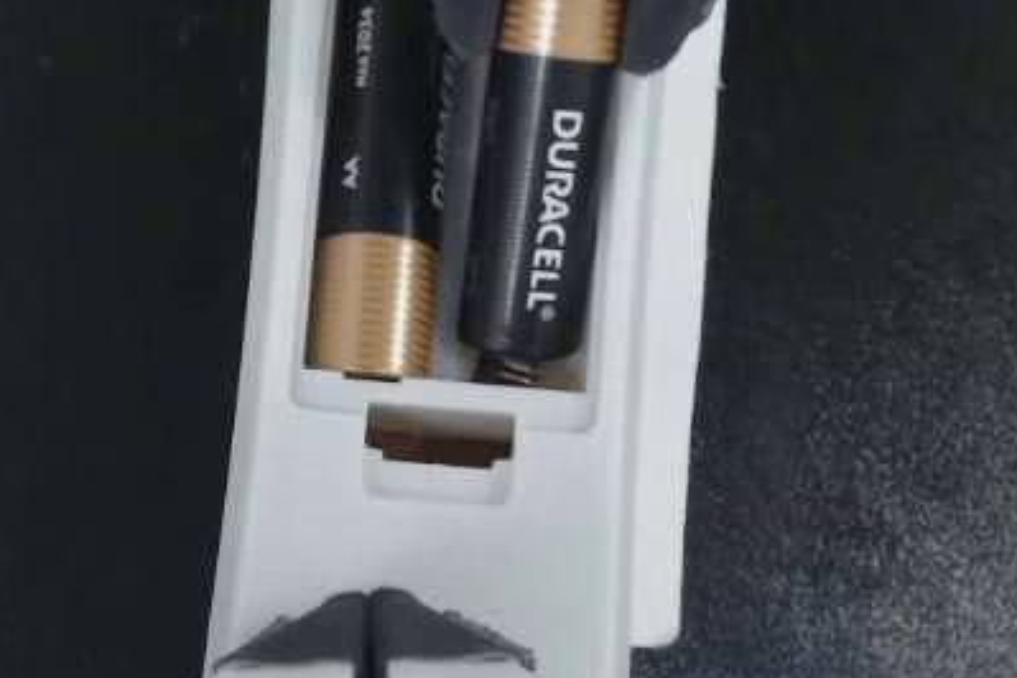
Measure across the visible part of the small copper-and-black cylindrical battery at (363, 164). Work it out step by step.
True size: about 1.2 cm
Edges: (324, 162), (436, 168)
Apparent size = sqrt((436 - 324)^2 + (168 - 162)^2) = 112 px
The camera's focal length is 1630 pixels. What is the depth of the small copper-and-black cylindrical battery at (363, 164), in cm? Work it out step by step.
Depth = focal length * true size / apparent size = 1630 * 1.2 / 112 = 17.5 cm
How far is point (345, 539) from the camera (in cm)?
15.8
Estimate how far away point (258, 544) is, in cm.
15.8
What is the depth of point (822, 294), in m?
0.205
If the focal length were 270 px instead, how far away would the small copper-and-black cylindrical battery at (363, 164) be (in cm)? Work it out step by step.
Depth = focal length * true size / apparent size = 270 * 1.2 / 112 = 2.9 cm
